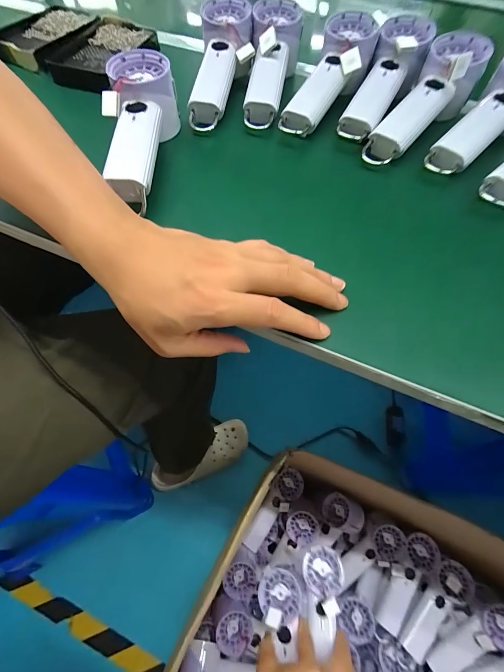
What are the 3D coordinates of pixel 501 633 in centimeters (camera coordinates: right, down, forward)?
(42.5, 50.8, 51.0)

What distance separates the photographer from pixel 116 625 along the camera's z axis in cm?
71.2

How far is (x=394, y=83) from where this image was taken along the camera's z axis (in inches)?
13.75

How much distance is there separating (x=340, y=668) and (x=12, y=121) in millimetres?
662

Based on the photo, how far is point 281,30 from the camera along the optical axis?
37.2 centimetres

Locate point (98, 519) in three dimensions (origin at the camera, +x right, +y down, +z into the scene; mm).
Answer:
(-357, 426, 694)

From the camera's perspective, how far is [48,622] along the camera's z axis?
0.710m

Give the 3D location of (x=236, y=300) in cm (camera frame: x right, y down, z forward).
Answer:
(-1.0, -2.4, 19.6)

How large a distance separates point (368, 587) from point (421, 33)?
0.896 m

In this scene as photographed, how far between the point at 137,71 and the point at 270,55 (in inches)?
6.45

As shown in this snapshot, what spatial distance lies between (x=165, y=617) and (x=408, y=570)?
1.867 ft

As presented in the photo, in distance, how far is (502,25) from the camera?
58.0cm

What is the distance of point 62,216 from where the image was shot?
0.675 feet

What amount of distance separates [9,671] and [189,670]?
493mm

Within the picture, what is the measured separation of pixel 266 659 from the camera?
0.397 meters

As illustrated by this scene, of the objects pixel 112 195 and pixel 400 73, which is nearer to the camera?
pixel 112 195

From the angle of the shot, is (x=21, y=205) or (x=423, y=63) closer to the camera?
(x=21, y=205)

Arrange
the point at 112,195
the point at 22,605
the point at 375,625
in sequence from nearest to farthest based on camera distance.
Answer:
1. the point at 112,195
2. the point at 375,625
3. the point at 22,605

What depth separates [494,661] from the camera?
0.515 metres

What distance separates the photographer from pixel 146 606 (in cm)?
72.5

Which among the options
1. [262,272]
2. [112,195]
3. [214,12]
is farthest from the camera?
[214,12]

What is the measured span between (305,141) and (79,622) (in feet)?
3.585

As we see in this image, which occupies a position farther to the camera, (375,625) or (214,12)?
(375,625)
